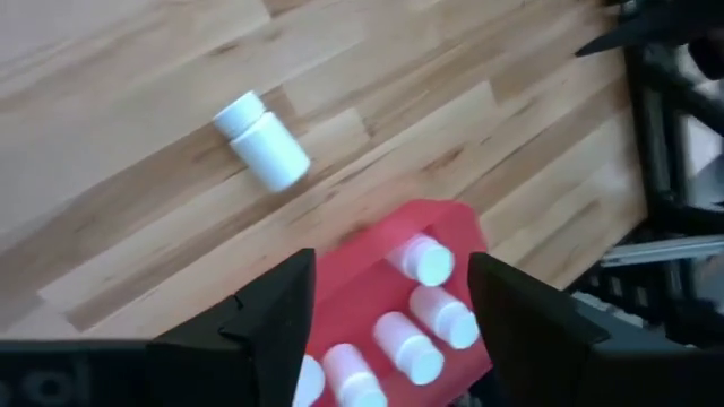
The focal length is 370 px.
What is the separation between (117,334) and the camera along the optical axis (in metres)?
0.29

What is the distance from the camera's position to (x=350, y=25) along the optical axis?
1.008 ft

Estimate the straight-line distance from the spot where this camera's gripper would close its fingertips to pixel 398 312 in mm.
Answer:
295

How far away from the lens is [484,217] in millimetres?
417

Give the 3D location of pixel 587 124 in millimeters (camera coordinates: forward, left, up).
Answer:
(452, -277, 102)

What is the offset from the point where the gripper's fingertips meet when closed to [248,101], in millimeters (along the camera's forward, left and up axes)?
(150, 93, 94)

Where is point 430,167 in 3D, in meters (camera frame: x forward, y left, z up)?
(0.372, -0.067, 0.040)

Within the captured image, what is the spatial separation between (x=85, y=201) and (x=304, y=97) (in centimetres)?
18.0

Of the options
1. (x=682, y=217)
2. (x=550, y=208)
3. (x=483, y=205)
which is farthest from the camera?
(x=682, y=217)

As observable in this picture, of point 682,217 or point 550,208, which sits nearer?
point 550,208

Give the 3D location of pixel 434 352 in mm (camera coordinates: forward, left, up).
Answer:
(331, -64, -132)

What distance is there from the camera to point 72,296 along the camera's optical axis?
0.27 m

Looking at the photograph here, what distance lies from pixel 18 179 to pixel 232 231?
0.14 metres

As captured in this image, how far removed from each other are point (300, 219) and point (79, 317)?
182mm

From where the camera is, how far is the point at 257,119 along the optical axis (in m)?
0.26

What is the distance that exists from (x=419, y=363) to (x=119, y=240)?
26.5 cm

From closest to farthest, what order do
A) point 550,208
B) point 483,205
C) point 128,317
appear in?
point 128,317, point 483,205, point 550,208

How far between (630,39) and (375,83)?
194 mm

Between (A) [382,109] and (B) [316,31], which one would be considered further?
(A) [382,109]

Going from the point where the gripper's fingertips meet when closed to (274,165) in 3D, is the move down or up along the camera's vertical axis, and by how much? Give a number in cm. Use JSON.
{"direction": "up", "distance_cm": 5.0}

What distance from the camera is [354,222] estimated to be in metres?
0.35

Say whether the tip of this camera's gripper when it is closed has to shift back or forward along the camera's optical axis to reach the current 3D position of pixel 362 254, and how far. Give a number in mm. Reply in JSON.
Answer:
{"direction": "forward", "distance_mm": 200}

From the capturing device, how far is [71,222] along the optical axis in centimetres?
25.9

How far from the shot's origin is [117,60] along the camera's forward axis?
0.25 m

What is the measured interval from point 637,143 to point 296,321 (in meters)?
0.58

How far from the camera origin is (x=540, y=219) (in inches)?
17.91

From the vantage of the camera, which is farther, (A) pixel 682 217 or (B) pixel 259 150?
(A) pixel 682 217
